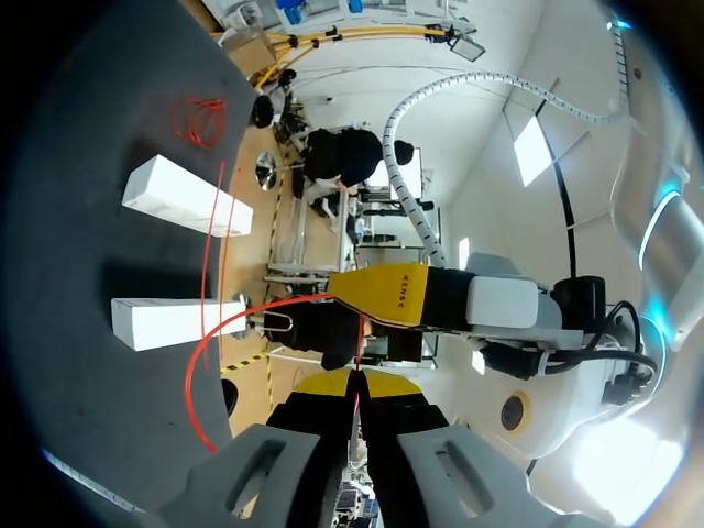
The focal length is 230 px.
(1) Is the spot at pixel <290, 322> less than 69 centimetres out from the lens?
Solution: no
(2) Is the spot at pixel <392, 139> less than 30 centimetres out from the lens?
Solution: yes
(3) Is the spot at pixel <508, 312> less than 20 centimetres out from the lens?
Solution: yes
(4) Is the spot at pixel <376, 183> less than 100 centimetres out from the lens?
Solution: no
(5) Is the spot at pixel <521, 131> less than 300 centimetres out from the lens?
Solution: yes
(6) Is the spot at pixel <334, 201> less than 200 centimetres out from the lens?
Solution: no
